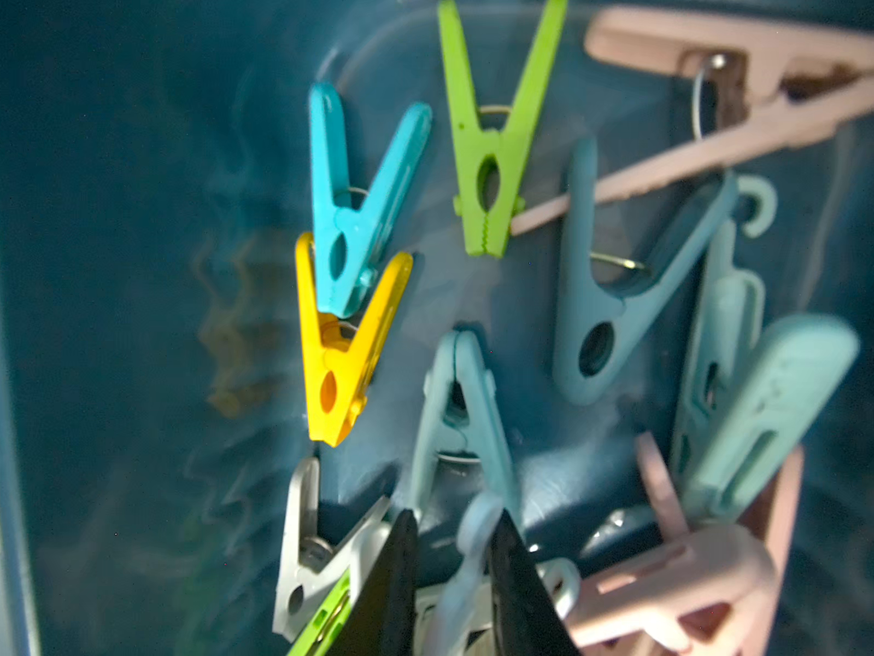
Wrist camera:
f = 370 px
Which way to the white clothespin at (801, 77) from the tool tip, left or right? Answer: I'm going with right.
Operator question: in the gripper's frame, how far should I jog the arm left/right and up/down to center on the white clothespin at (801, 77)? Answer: Shift 6.9 cm right and 9.5 cm up.
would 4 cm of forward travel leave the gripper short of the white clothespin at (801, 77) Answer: no
